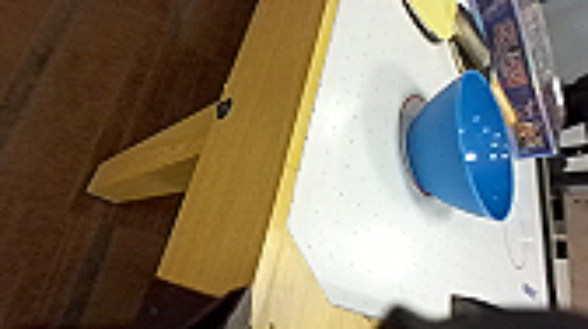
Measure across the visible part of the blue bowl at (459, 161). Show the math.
True size ≈ 12.4 cm
Endpoints: (450, 84), (466, 209)
Size in pixels = √((466 − 450)² + (209 − 84)²) = 126 px
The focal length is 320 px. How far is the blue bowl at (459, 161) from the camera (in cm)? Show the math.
Distance = focal length × true size / size in pixels = 320 × 12.4 / 126 = 31.5 cm
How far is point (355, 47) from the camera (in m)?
0.315
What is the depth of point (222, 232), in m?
0.222
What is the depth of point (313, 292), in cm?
20.4
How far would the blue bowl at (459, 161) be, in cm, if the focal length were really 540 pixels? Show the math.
Distance = focal length × true size / size in pixels = 540 × 12.4 / 126 = 53.1 cm
